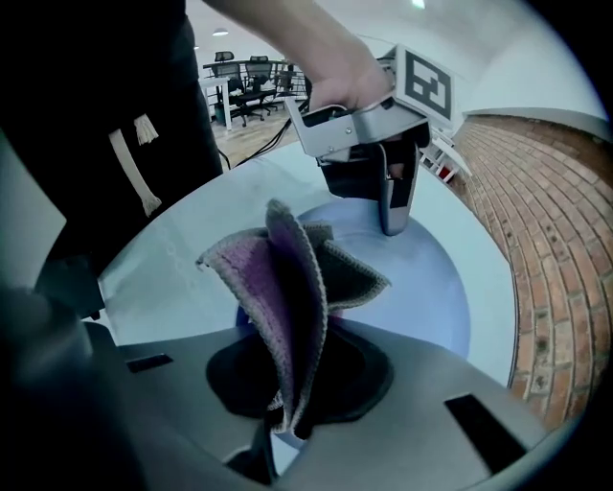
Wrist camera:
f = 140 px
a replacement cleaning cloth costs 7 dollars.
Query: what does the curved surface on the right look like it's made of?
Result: reddish brick
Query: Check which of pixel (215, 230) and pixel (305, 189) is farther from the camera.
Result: pixel (305, 189)
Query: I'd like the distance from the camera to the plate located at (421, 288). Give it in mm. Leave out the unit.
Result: 146
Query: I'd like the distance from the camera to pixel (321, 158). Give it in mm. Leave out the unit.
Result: 118
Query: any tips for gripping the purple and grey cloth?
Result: pinch it firmly by a fold, since it's soft and won't hold its shape.
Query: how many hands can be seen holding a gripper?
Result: just one
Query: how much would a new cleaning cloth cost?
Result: 7 dollars
